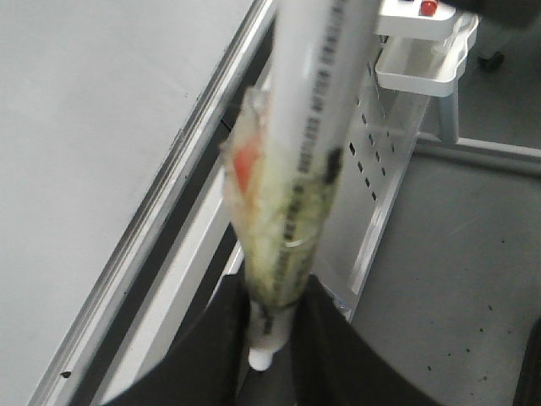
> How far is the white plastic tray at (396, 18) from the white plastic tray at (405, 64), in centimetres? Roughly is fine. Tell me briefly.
I get 9 centimetres.
